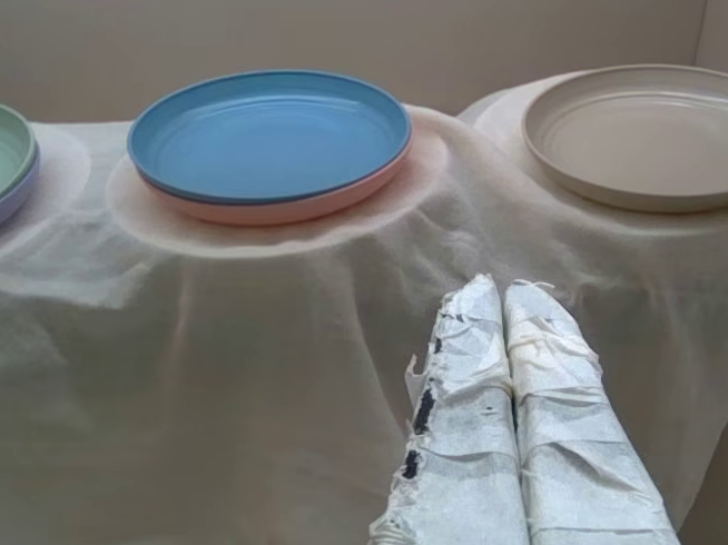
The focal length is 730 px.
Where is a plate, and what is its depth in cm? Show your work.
Position in the image: (264, 136)
Opposite edges: (128, 144), (410, 129)
Span in pixels = sqrt((410 - 128)^2 + (144 - 129)^2) = 282 px
True span: about 19.1 cm
Depth = focal length * true span / span in pixels = 730 * 19.1 / 282 = 49.4 cm
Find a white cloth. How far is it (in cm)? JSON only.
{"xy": [66, 430], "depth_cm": 41.5}
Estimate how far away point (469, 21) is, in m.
0.67
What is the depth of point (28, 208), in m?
0.47
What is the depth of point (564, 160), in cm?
51.5
